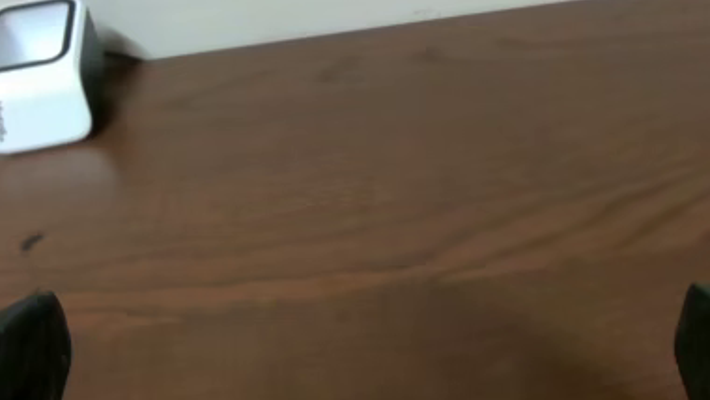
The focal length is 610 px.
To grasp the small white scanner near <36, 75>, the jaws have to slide left.
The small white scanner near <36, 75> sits forty-six centimetres from the camera.
